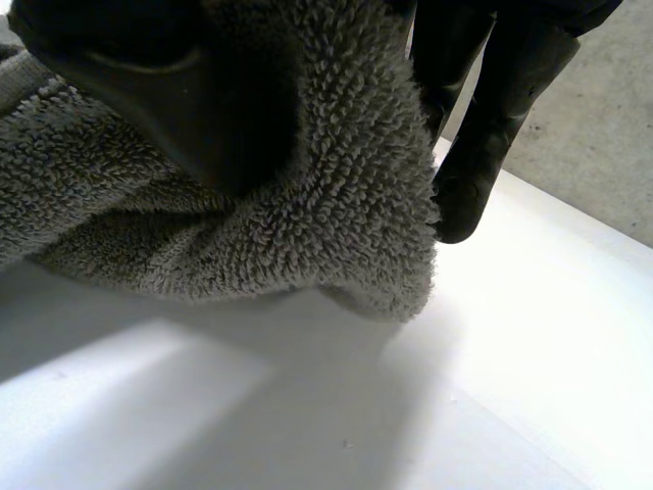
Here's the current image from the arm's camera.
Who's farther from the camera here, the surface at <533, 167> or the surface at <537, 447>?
The surface at <533, 167>.
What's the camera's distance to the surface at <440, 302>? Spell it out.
Twenty-four centimetres.
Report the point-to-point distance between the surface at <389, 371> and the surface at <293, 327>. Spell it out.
Five centimetres.
